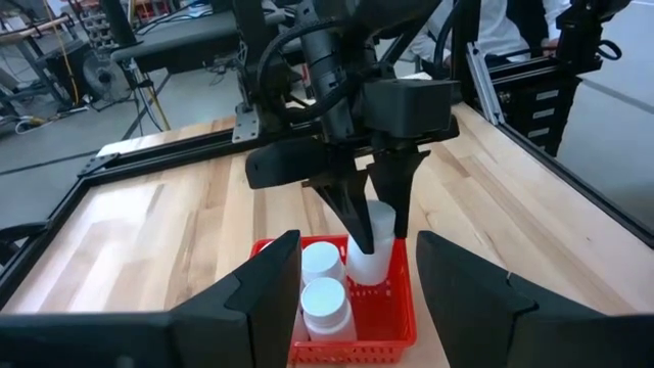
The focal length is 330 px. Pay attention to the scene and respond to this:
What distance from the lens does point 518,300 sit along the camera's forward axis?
0.062m

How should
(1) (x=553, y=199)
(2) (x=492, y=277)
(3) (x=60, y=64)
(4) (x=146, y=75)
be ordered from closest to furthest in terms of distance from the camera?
(2) (x=492, y=277)
(1) (x=553, y=199)
(4) (x=146, y=75)
(3) (x=60, y=64)

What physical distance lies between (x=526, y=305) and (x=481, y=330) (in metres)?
0.013

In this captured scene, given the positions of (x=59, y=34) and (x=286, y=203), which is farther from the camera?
(x=59, y=34)

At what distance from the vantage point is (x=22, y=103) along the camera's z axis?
3.404 metres

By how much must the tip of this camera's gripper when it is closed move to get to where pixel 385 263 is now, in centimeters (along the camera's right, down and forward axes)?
(4.0, 4.8, 18.7)

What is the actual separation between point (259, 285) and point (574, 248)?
0.446 metres

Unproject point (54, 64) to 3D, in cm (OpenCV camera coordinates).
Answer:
(-264.4, -118.2, 314.3)

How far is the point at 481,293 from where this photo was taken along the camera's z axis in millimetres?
68

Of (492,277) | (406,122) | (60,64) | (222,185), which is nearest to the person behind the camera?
(492,277)

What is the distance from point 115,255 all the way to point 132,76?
69.0cm

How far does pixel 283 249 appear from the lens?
0.089 metres

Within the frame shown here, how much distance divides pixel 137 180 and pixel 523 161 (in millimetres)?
714

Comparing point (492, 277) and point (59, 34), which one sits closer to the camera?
point (492, 277)

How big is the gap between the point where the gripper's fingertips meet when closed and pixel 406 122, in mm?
129

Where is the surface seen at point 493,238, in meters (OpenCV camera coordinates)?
(0.208, 0.065, 0.420)

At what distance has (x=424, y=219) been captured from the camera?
0.460 meters

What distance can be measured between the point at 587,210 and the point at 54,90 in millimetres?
4226

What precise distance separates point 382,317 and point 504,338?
30.1 cm

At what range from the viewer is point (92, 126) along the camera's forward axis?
3160 millimetres

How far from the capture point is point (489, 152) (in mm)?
580

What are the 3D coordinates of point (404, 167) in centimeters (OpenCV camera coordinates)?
(6.4, -1.8, 28.6)

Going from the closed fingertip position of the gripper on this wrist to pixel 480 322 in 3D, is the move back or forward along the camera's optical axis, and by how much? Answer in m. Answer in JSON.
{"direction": "back", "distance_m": 0.040}

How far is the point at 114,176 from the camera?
662 millimetres

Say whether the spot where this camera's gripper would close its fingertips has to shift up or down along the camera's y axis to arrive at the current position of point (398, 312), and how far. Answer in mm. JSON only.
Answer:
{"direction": "down", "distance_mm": 109}

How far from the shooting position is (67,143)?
2.874 meters
